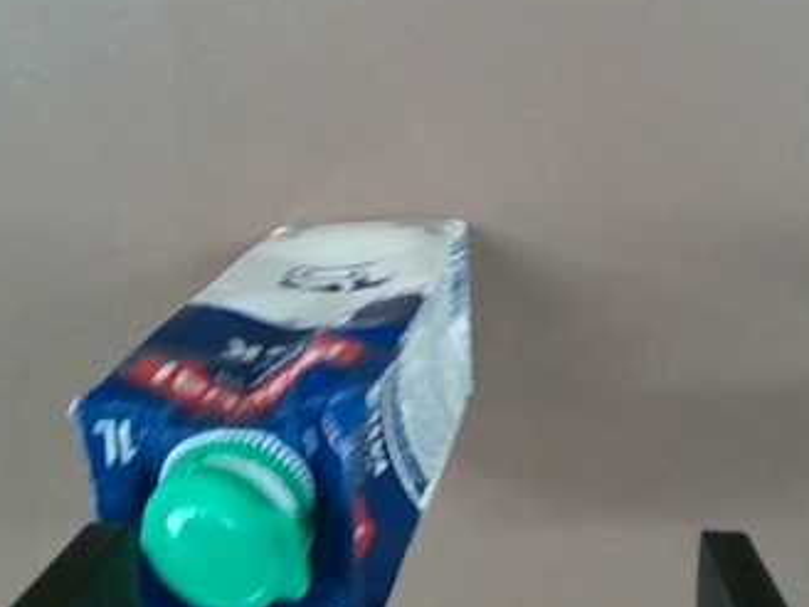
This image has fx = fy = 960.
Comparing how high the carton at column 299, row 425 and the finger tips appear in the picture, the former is higher.
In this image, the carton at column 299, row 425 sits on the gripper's left.
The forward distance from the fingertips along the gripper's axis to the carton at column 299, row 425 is 30 millimetres.
